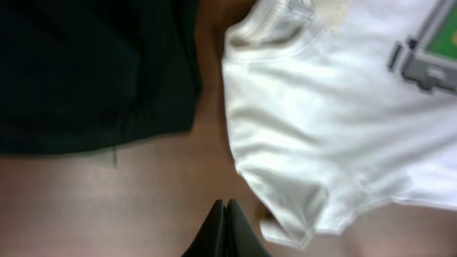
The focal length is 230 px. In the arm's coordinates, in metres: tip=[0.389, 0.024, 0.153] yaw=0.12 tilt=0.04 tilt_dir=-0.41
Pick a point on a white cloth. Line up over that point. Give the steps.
White cloth: at (343, 138)
Going straight down, the gripper lands at: (222, 89)
Gap right in the picture: about 0.144 m
Gap up in the picture: about -0.062 m
Picture right, in the arm's axes = (cos(yaw), sin(yaw)) = (cos(0.12), sin(0.12)) = (0.993, 0.120)
Picture up, in the arm's axes = (-sin(yaw), cos(yaw)) = (-0.120, 0.993)
Move = gap right * picture right + gap up * picture up = 0.144 * (0.993, 0.120) + (-0.062) * (-0.120, 0.993) = (0.150, -0.044) m
Goal = tip + move = (0.389, 0.024) + (0.150, -0.044) = (0.539, -0.020) m
Distance to move = sqrt(0.150^2 + (-0.044)^2) = 0.156 m
Lined up to begin with (within 0.02 m)? 0.156 >= 0.02, so no
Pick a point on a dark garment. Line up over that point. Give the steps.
Dark garment: at (101, 81)
Going straight down, the gripper lands at: (222, 89)
Gap right in the picture: about -0.077 m
Gap up in the picture: about 0.033 m
Picture right, in the arm's axes = (cos(yaw), sin(yaw)) = (cos(0.12), sin(0.12)) = (0.993, 0.120)
Picture up, in the arm's axes = (-sin(yaw), cos(yaw)) = (-0.120, 0.993)
Move = gap right * picture right + gap up * picture up = -0.077 * (0.993, 0.120) + 0.033 * (-0.120, 0.993) = (-0.080, 0.024) m
Goal = tip + move = (0.389, 0.024) + (-0.080, 0.024) = (0.309, 0.048) m
Distance to move = sqrt((-0.080)^2 + 0.024^2) = 0.084 m
Lined up to begin with (within 0.02 m)? 0.084 >= 0.02, so no
